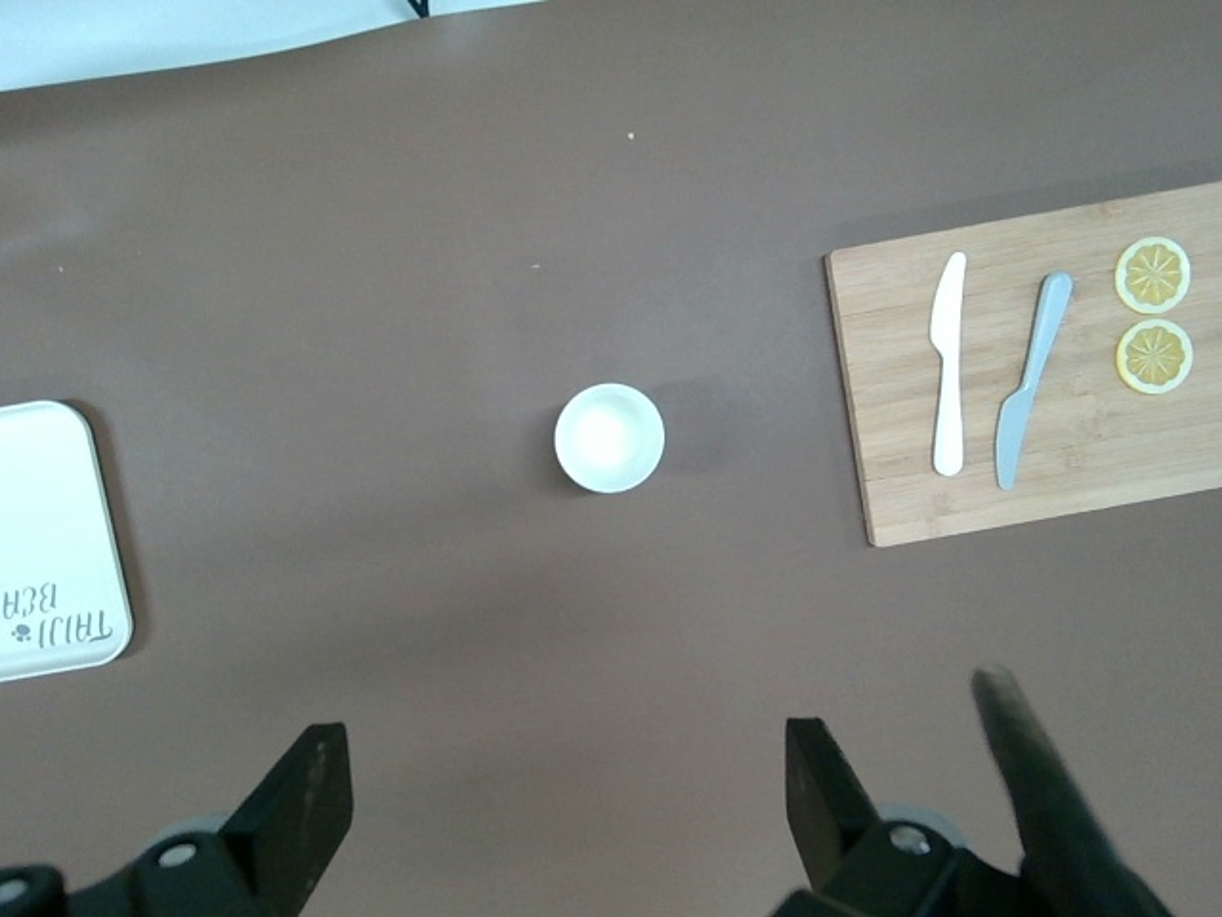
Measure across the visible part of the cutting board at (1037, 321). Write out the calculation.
Physical span ≈ 23.5 cm
Edge pixels: (1020, 218), (1071, 512)
Span in the image = √((1071 - 1020)² + (512 - 218)²) = 298 px
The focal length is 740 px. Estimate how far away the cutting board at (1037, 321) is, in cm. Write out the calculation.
Depth = focal length × physical span / span in the image = 740 × 23.5 / 298 = 58.4 cm
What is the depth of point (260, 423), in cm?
59.8
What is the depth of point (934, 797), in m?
0.61
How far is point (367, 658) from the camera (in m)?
0.61
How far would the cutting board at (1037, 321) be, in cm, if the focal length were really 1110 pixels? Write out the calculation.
Depth = focal length × physical span / span in the image = 1110 × 23.5 / 298 = 87.5 cm
